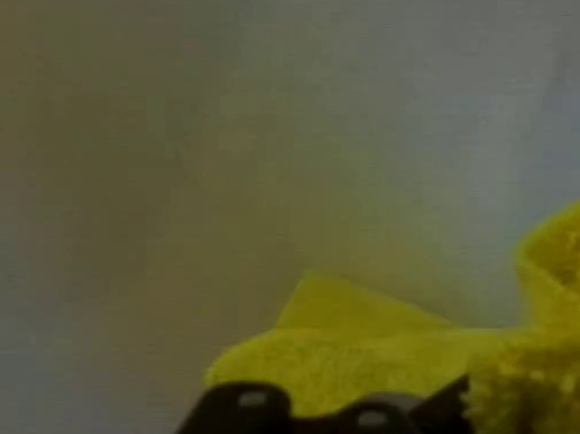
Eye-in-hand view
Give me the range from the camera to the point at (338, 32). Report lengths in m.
0.256 meters

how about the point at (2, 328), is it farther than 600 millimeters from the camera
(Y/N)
N

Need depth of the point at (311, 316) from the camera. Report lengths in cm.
28.0 centimeters

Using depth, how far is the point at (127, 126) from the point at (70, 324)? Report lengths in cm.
8.0 centimeters

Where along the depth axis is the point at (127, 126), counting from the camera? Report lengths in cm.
28.0 centimeters

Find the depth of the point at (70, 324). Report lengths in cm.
31.3 centimeters

